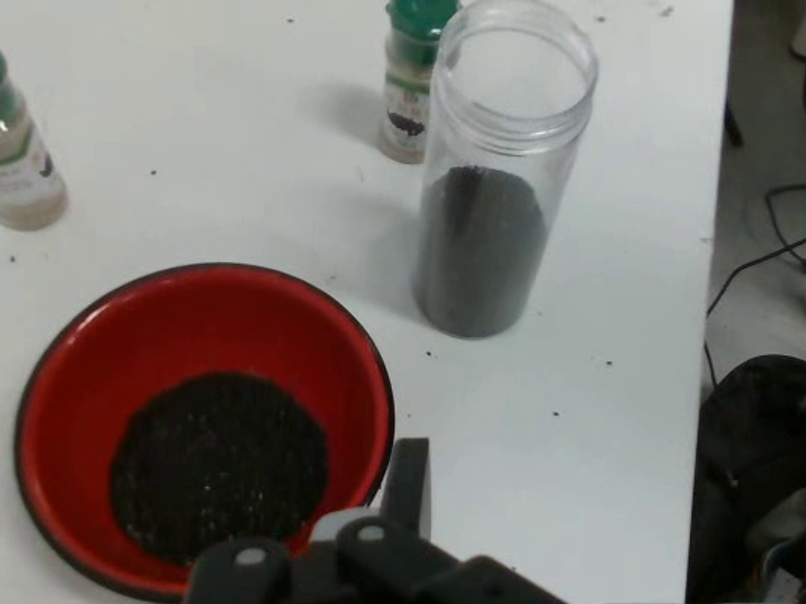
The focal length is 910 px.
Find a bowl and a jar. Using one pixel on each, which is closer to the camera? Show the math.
Bowl: at (186, 323), depth ≈ 43.5 cm
Jar: at (514, 82), depth ≈ 35.1 cm
Depths: 35.1 < 43.5
Closer to the camera: jar
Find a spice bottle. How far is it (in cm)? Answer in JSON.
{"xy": [32, 184], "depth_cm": 46.2}
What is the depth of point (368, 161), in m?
0.53
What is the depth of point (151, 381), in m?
0.44
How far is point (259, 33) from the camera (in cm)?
56.4
